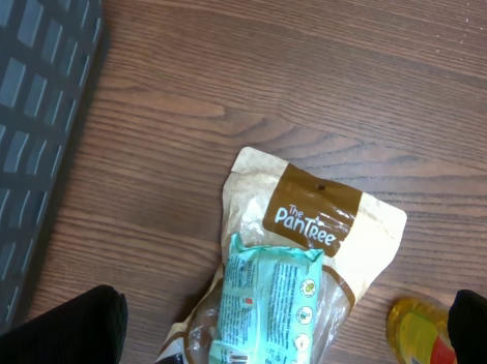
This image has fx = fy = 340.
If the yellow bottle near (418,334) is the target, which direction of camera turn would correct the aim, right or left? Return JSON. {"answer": "right"}
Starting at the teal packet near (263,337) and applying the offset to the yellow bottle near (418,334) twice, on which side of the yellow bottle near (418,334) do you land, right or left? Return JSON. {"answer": "right"}
